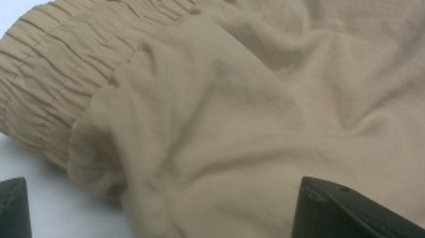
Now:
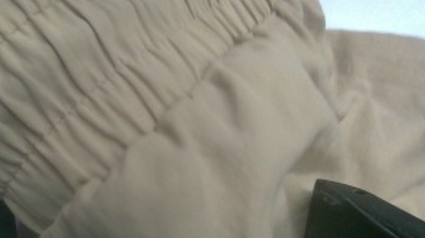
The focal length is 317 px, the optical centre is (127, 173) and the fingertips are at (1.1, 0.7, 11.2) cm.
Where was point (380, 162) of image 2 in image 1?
[351, 83]
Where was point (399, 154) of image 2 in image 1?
[370, 73]
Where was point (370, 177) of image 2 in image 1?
[342, 98]
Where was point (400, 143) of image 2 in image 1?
[374, 66]
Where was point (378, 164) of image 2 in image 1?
[350, 84]
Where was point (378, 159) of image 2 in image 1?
[350, 81]
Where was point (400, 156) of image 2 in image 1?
[371, 75]
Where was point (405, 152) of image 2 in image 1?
[377, 70]
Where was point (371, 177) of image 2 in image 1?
[344, 98]
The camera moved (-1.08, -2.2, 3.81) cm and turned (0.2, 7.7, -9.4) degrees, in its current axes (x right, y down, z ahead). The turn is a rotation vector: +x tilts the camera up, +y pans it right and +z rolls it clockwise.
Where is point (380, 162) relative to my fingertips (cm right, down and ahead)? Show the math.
Match in image 1: (351, 83)
Lens distortion: small
With the camera's turn undone = (351, 83) rotated by (-0.2, -7.7, 9.4) degrees = (303, 123)
Parallax in x = 303 − 380 = -77 px
Pixels from centre = 303 − 127 = 176 px
Depth = (focal length × move right − pixels from centre × move ahead) ÷ parallax = (317 × (-1.08) − 176 × 3.81) ÷ (-77) = (-342.36 − 670.56) ÷ (-77) = -1012.92 ÷ (-77) = 13.2 cm
Right of the camera ≈ 10.7 cm
Down from the camera ≈ -0.4 cm
Offset = (right, down, depth) − fingertips = (10.7, -0.4, 13.2) − (1.1, 0.7, 11.2) = (9.6, -1.1, 2.0) cm
Between the fingers? no
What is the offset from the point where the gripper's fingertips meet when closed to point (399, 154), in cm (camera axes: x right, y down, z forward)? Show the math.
Match in image 1: (370, 73)
Lens distortion: small
With the camera's turn undone = (370, 73) rotated by (-0.2, -7.7, 9.4) degrees = (320, 117)
Parallax in x = 320 − 399 = -79 px
Pixels from centre = 320 − 127 = 193 px
Depth = (focal length × move right − pixels from centre × move ahead) ÷ parallax = (317 × (-1.08) − 193 × 3.81) ÷ (-79) = (-342.36 − 735.33) ÷ (-79) = -1077.69 ÷ (-79) = 13.6 cm
Right of the camera = (x − centre x) × depth ÷ focal length = (399 − 127) × 13.6 ÷ 317 = 11.7 cm
Down from the camera = (y − centre y) × depth ÷ focal length = (154 − 173) × 13.6 ÷ 317 = -0.8 cm
Offset = (right, down, depth) − fingertips = (11.7, -0.8, 13.6) − (1.1, 0.7, 11.2) = (10.6, -1.5, 2.4) cm
Between the fingers? no
